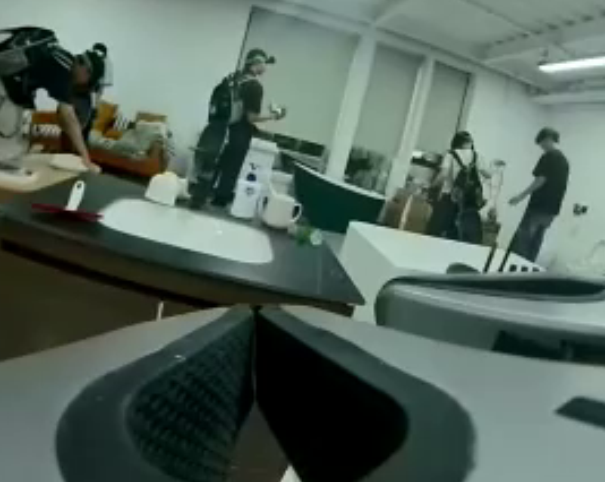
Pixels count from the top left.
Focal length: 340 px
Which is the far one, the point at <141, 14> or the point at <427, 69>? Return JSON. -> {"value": "point at <427, 69>"}
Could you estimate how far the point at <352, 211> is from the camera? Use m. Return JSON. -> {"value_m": 4.06}
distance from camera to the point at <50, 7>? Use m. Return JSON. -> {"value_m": 3.10}
